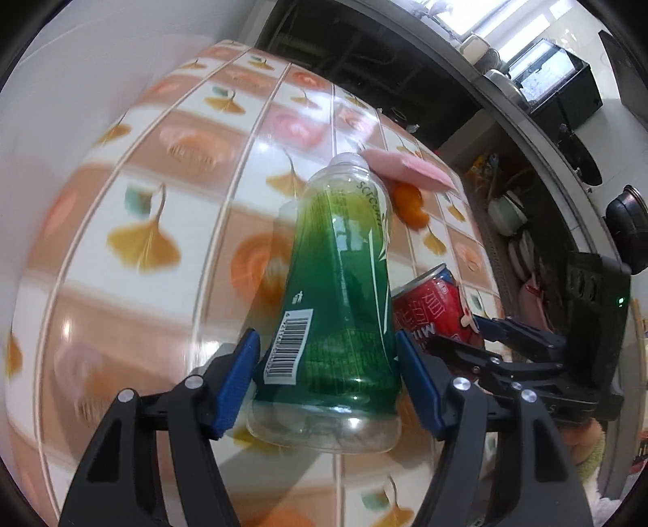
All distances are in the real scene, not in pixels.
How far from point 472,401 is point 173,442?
0.288ft

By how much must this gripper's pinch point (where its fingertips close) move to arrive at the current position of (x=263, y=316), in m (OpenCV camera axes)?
(-0.038, -0.007, 0.023)

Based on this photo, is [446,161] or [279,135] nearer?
[279,135]

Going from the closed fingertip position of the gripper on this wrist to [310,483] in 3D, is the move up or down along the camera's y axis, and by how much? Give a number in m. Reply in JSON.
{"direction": "down", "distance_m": 0.100}

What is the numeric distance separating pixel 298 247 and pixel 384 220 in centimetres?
5.9

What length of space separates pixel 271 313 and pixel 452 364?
0.12m

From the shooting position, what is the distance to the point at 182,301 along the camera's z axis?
129 mm

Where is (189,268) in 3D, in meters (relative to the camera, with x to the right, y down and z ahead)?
(-0.083, -0.003, 0.139)

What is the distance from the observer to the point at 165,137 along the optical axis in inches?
6.37

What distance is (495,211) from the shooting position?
770mm

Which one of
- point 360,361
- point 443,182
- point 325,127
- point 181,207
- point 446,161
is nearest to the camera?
point 360,361

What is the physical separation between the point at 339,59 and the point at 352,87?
18.1 centimetres

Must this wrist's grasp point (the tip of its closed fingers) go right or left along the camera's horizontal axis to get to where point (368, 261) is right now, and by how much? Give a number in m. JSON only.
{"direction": "right", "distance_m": 0.023}

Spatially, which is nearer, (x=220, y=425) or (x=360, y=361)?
(x=220, y=425)

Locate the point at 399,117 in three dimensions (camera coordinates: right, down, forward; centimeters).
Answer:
(37.3, -76.8, 101.7)

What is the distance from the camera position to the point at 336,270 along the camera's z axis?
0.372ft

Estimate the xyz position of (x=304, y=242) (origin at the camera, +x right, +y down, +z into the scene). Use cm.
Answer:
(-1.0, -1.6, 13.0)

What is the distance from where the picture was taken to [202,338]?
127 millimetres

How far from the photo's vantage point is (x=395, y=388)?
0.09 m

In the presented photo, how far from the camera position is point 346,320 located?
9.8 centimetres

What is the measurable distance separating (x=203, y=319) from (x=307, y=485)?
125 mm

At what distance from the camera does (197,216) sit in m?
0.15

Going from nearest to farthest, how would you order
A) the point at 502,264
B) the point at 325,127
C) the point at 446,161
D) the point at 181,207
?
the point at 181,207 < the point at 325,127 < the point at 502,264 < the point at 446,161

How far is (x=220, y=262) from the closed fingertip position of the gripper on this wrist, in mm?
82

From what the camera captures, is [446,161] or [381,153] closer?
[381,153]

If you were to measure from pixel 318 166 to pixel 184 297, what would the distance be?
7.50 inches

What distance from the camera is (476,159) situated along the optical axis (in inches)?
33.60
